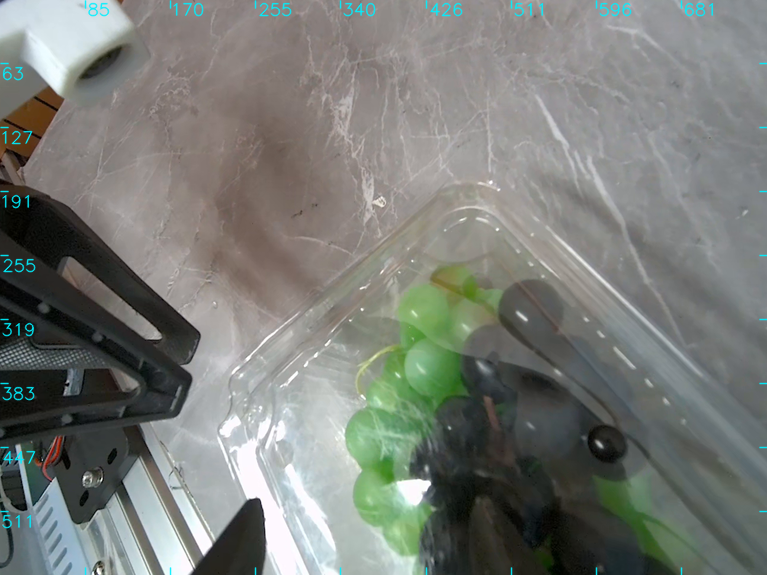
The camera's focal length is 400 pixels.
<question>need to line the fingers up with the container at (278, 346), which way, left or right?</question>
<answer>Left</answer>
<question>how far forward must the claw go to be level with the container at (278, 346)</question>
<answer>133 mm</answer>
